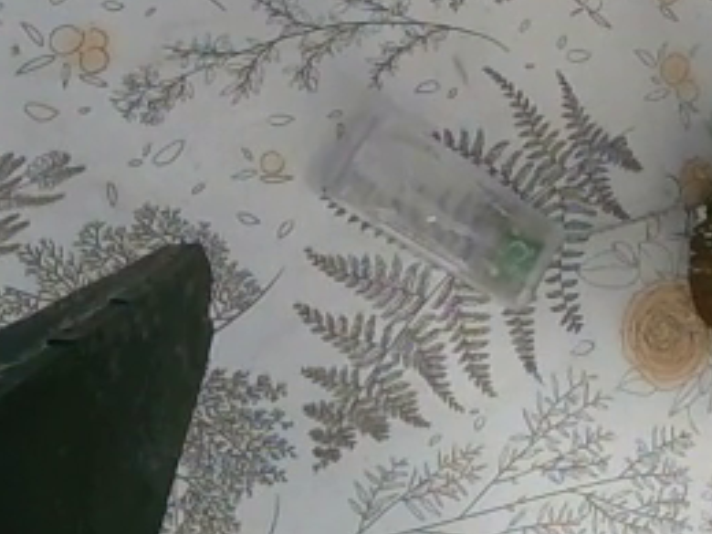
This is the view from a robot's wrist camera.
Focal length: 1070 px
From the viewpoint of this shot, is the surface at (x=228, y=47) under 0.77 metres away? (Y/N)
Y
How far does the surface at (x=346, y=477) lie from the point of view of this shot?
It's 0.363 metres away.
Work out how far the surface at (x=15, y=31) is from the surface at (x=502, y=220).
~0.161 metres
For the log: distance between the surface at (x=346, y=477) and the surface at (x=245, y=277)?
About 0.074 metres.
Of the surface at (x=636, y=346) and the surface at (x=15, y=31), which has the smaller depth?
The surface at (x=15, y=31) is the nearer one.
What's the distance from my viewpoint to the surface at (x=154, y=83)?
Close to 0.340 metres.
